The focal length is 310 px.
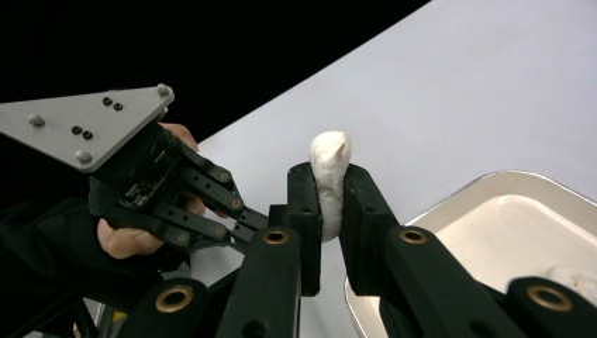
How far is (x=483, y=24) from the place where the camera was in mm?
382

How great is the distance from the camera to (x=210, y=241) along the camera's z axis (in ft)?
0.678

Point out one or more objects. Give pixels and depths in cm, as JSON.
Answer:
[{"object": "marshmallow", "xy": [328, 185], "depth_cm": 10.2}]

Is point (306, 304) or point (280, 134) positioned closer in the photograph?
point (306, 304)

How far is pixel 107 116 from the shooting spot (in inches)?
6.54

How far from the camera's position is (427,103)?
32.1 centimetres

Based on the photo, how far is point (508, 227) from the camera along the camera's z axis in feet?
0.645

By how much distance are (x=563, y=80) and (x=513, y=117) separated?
0.187 ft

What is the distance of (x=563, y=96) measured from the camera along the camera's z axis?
25.1cm

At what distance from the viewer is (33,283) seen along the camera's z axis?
0.817ft

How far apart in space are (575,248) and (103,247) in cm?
29.8

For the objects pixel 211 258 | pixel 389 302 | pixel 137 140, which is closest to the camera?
pixel 389 302

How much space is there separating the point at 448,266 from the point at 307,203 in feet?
0.121

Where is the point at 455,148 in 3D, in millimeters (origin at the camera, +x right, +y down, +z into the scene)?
(136, -17, 263)

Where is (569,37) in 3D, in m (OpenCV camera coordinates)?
(0.266, -0.129, 0.298)

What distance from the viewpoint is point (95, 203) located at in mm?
193

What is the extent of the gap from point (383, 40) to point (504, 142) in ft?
0.959

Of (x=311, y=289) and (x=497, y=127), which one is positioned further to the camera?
(x=497, y=127)
